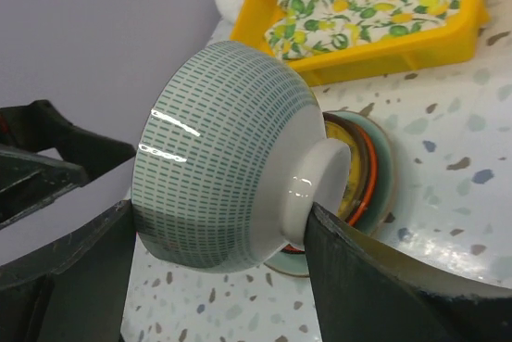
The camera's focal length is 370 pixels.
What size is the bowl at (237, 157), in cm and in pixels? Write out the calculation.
Actual size ≈ 8.9 cm
Edge pixels: (207, 271), (277, 60)
Size in the image = √((277 - 207)² + (271 - 60)²) = 222 px
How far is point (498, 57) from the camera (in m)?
0.338
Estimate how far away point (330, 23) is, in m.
0.426
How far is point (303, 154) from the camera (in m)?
0.138
